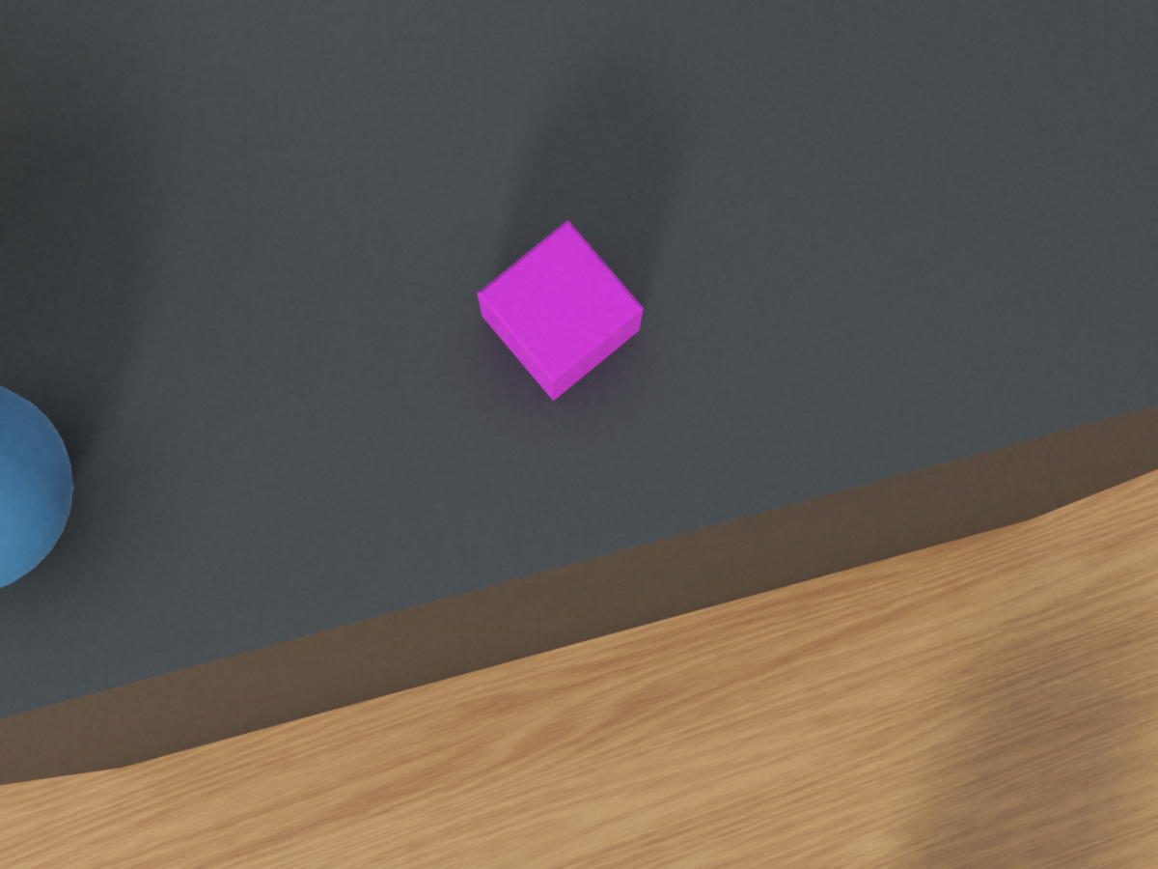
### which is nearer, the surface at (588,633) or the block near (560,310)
block near (560,310)

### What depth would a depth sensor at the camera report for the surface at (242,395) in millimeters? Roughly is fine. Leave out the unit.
362

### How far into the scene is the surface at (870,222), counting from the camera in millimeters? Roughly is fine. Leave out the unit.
368

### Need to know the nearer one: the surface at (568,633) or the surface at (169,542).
surface at (169,542)

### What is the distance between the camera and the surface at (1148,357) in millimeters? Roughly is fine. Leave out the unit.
364

